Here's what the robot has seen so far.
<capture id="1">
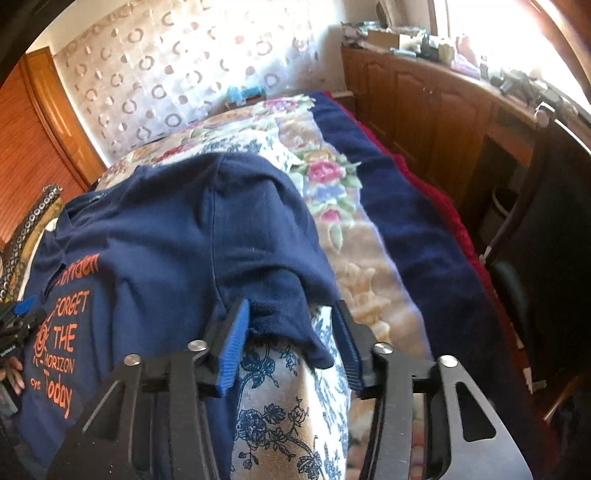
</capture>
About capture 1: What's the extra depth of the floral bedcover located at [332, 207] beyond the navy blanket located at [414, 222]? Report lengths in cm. approximately 8cm
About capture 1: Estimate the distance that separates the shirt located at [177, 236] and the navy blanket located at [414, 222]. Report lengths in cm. approximately 45cm
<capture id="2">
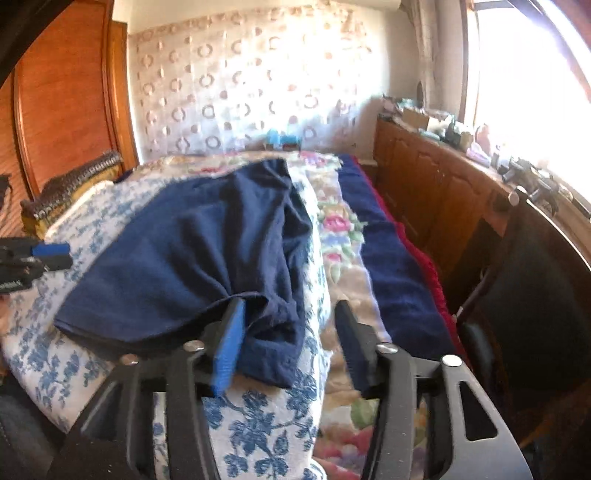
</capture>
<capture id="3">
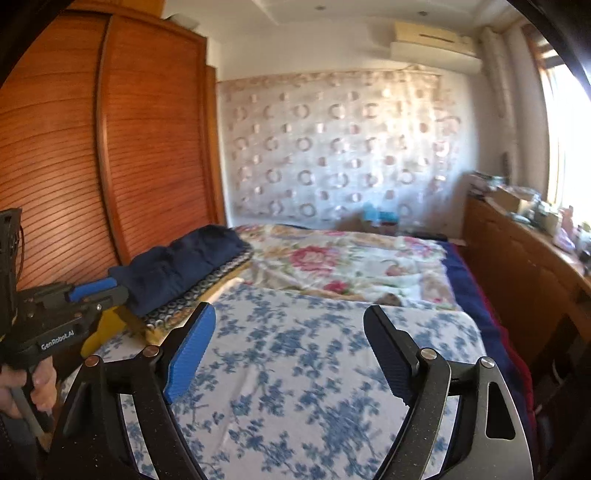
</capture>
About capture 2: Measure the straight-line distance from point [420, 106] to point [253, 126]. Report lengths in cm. approximately 148cm
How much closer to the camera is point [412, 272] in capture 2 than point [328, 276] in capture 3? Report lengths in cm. 44cm
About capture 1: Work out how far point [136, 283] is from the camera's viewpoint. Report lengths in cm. approximately 15cm
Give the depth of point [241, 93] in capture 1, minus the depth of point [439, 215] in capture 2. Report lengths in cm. 40cm
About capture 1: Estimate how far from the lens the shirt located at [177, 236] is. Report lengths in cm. approximately 17cm
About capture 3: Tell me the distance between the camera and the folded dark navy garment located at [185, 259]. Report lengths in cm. approximately 38cm
